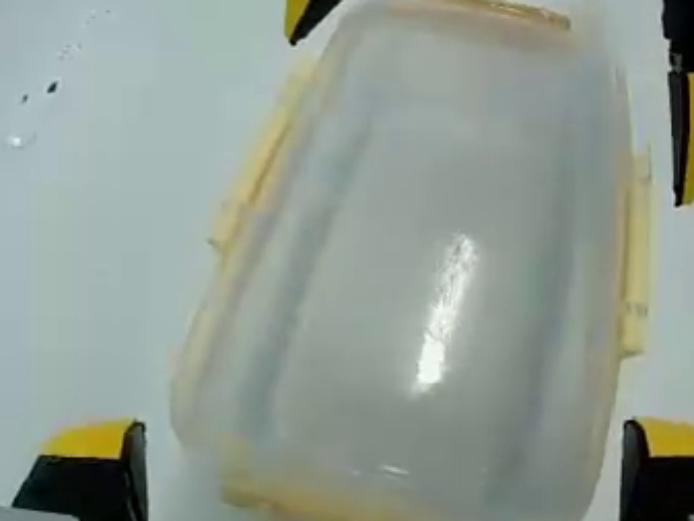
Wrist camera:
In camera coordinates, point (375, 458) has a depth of 0.155 metres.
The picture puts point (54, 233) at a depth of 0.215 metres.
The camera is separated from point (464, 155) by 0.197 metres.
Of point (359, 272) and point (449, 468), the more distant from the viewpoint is point (359, 272).
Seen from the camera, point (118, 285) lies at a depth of 0.197 metres.
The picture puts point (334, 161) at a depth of 0.204 metres.
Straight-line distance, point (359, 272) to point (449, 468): 0.088 metres.
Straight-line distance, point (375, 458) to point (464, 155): 0.140 metres.
